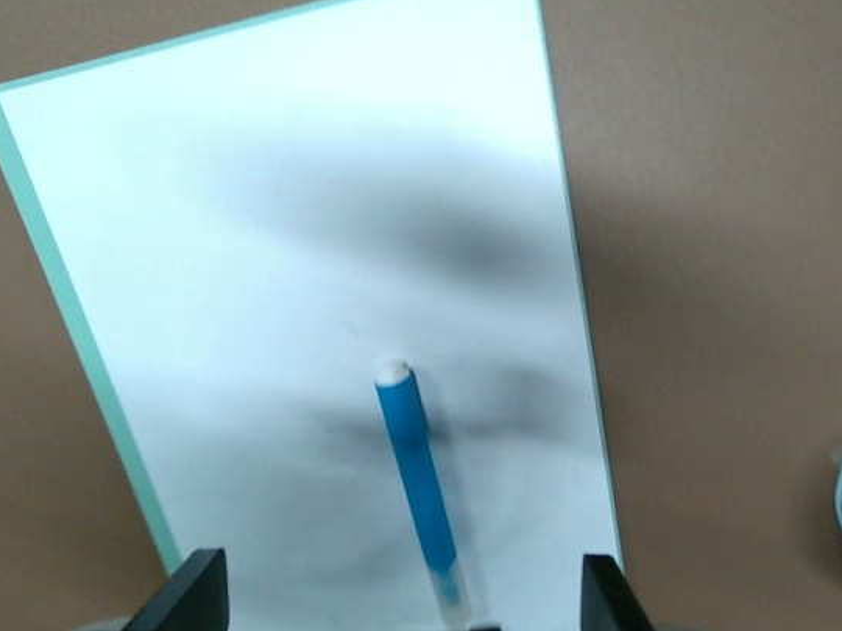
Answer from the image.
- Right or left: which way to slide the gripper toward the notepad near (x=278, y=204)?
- Left, I think.
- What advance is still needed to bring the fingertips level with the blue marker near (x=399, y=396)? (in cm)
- Still 9.1 cm.
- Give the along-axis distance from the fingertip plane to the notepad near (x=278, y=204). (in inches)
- Still 3.6 in.
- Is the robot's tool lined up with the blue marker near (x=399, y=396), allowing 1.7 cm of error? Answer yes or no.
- no
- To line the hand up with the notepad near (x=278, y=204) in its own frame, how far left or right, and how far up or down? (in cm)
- Move 5.7 cm to the left and 10.8 cm up.
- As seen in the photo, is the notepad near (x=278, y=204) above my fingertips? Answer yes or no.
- Yes.
